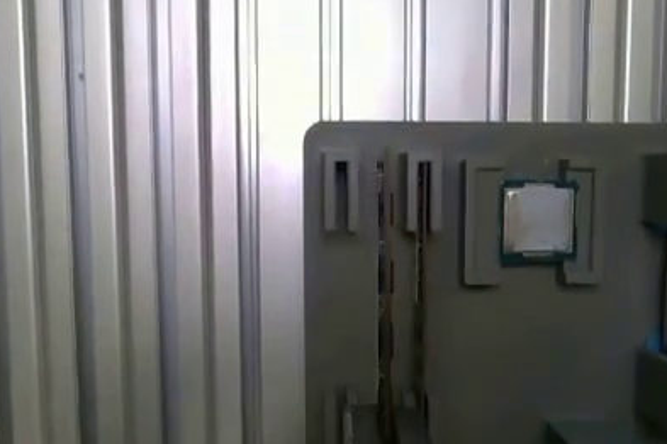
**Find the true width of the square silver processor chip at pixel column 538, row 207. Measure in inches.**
approximately 1.3 inches

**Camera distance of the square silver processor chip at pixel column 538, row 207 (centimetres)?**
approximately 29.8 centimetres

